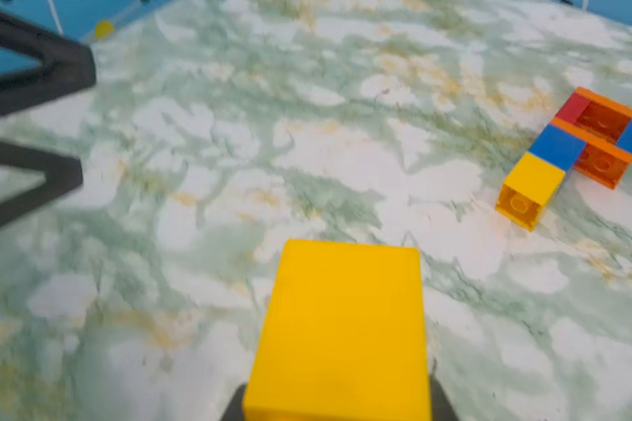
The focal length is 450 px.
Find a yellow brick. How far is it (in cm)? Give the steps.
Position in the image: (339, 391)
Endpoints: (250, 379), (429, 393)
Size in the image = √((429 − 250)² + (393 − 379)²) = 180 px
Real size ≈ 3.1 cm
Depth = focal length × real size / size in the image = 450 × 3.1 / 180 = 7.8 cm
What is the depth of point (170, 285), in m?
0.328
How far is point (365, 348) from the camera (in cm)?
8.3
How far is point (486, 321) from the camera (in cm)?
29.9
